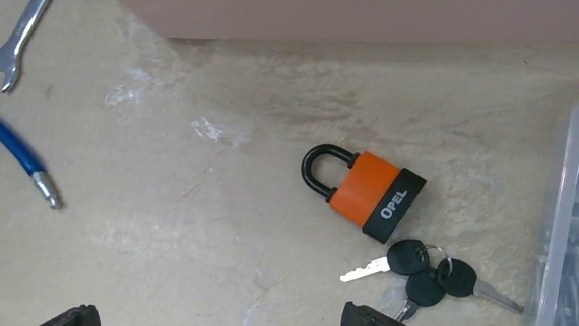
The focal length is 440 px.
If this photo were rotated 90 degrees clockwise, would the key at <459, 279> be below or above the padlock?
below

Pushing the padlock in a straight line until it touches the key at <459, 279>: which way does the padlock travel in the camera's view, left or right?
right

